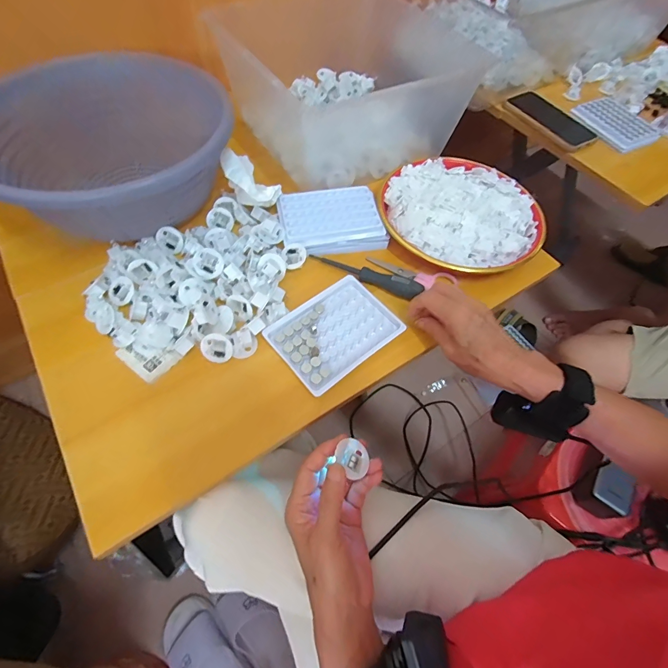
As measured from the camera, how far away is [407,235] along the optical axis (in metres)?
0.477

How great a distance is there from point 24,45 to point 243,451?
62.8 centimetres

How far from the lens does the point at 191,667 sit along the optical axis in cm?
59.3

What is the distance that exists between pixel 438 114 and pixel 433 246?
0.261m

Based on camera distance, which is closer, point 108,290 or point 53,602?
point 108,290

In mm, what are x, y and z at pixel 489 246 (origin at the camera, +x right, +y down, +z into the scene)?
(202, -113, 476)

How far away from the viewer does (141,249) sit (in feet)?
1.458

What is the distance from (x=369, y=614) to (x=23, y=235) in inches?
21.25

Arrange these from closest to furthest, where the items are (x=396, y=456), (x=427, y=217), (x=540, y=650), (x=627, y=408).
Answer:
(x=540, y=650) → (x=627, y=408) → (x=427, y=217) → (x=396, y=456)

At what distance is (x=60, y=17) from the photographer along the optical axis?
494 mm

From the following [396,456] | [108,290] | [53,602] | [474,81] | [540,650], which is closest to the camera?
[540,650]

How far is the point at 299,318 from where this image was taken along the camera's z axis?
0.409m

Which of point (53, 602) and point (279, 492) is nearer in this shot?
point (279, 492)

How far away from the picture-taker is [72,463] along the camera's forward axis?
31.6 cm

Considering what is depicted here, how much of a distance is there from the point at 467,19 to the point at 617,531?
938mm

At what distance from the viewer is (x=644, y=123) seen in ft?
2.187

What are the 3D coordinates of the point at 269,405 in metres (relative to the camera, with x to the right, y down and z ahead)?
(-0.066, 0.072, 0.370)

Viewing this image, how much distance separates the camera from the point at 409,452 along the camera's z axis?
0.830 m

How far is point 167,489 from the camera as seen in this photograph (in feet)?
1.050

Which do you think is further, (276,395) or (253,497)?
(276,395)

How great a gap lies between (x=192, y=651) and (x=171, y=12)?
0.999m

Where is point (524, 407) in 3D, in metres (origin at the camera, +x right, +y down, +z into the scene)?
(0.190, 0.074, 0.367)

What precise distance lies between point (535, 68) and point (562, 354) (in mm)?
562
